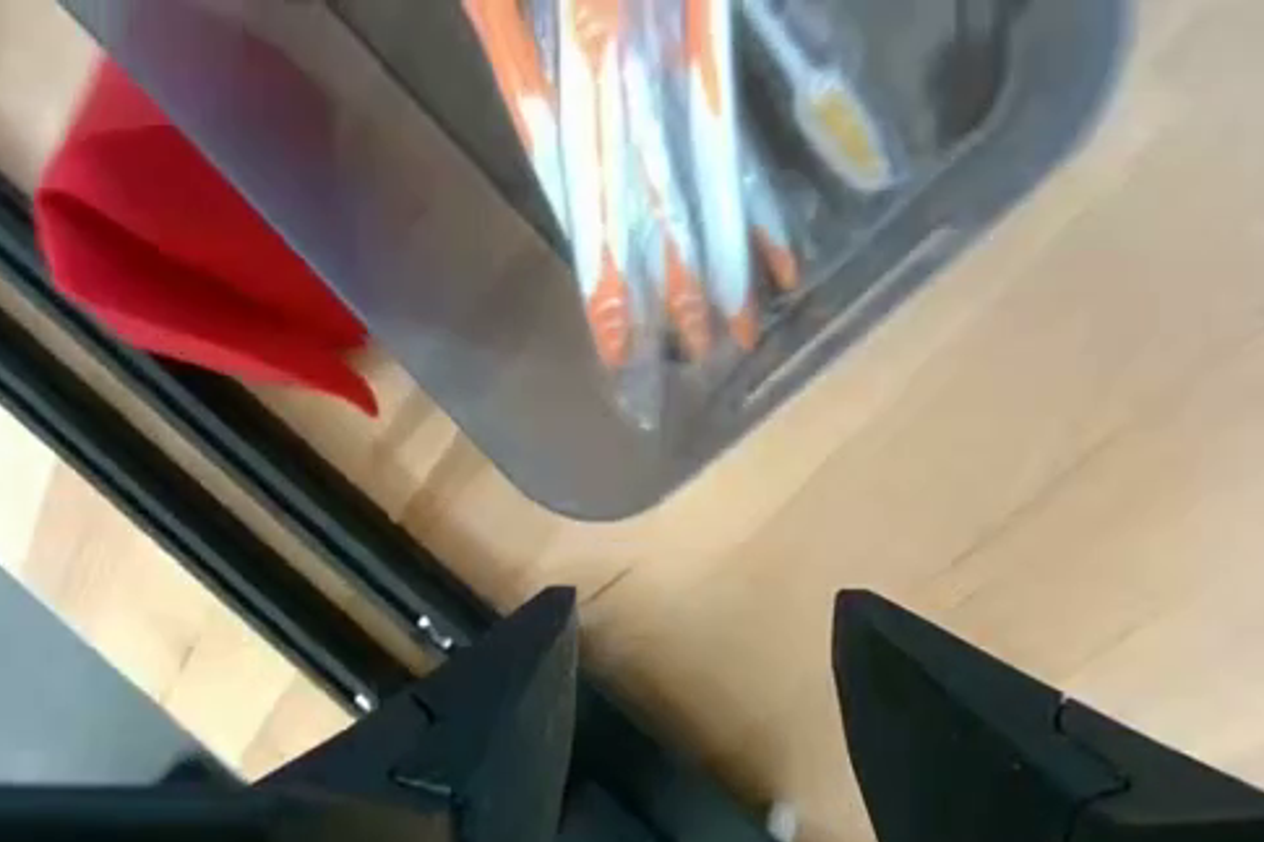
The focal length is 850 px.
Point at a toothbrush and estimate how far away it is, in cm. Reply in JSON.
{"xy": [592, 50], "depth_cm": 16.4}
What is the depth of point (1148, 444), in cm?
21.2
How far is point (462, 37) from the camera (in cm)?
23.4
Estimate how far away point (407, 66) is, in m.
0.24
